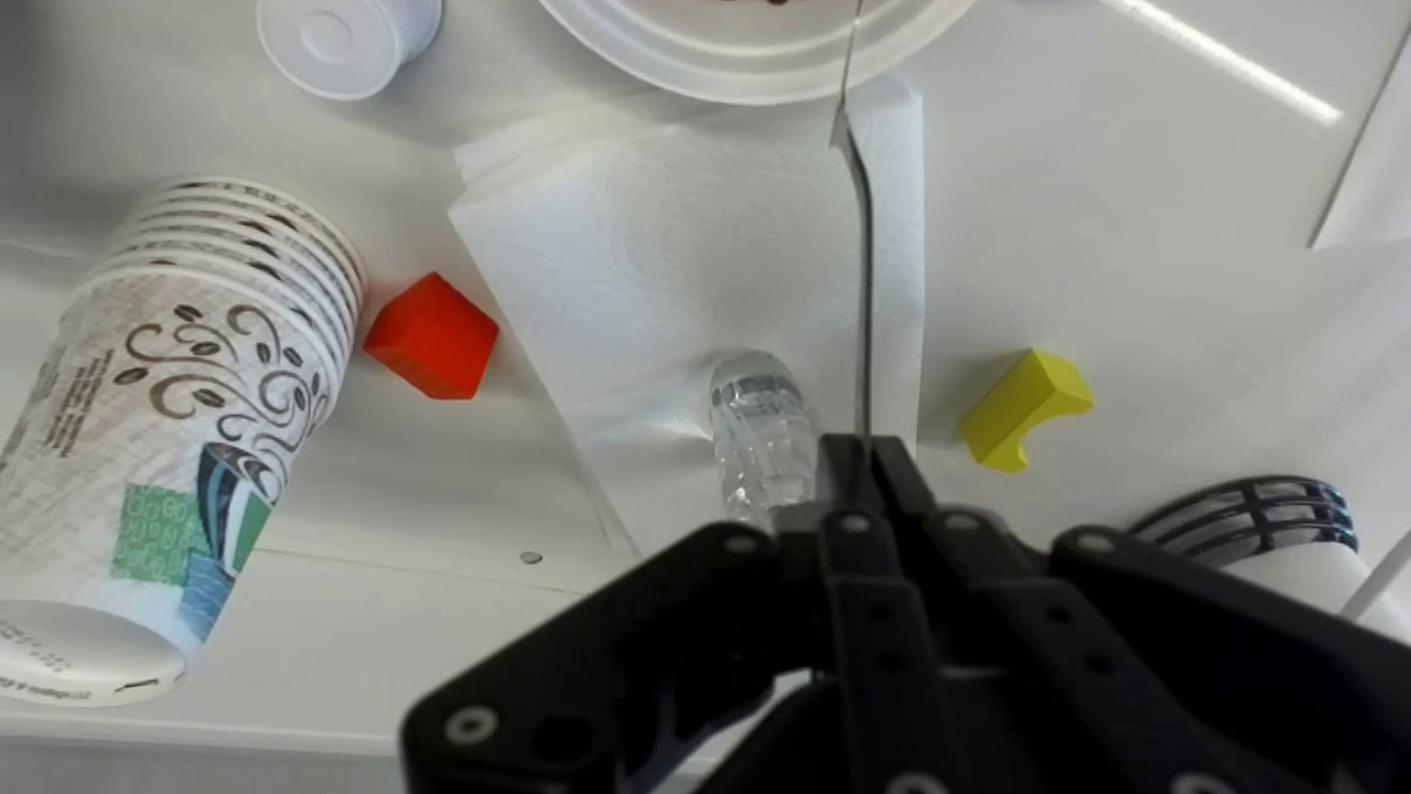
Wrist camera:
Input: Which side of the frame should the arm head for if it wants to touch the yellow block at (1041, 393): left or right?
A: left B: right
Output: B
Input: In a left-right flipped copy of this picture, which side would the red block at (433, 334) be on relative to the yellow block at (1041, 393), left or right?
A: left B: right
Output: B
